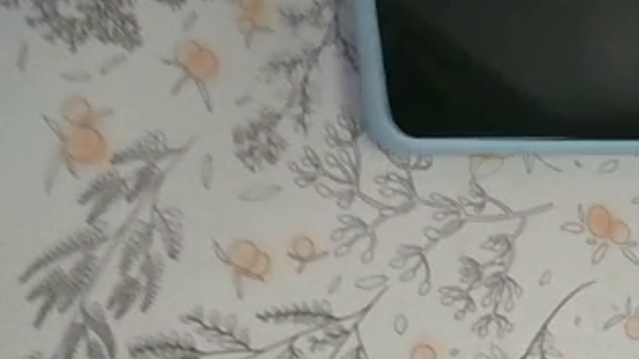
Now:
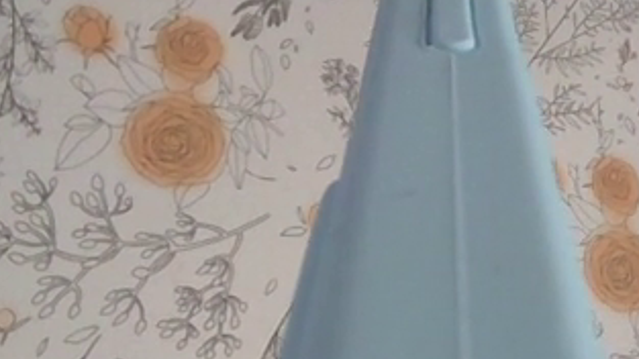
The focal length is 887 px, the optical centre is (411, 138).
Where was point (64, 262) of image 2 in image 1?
[364, 204]
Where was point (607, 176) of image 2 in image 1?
out of view
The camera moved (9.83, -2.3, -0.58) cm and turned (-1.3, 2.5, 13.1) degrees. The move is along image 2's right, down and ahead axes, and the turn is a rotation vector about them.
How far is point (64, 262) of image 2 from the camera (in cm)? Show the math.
Match in image 1: (364, 204)
Lens distortion: small
With the camera's turn undone = (364, 204) rotated by (1.3, -2.5, -13.1) degrees = (339, 197)
Disparity in x = 339 − 64 = 275 px
Pixels from centre = 339 − 411 = -72 px
Depth = (focal length × move right − pixels from centre × move ahead) / disparity = (887 × 9.83 − (-72) × (-0.58)) / 275 = (8719.21 − 41.76) / 275 = 8677.45 / 275 = 31.6 cm
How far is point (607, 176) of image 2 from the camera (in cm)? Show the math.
Match in image 1: out of view, so can't triangulate
Depth by eye ≈ 41.6 cm
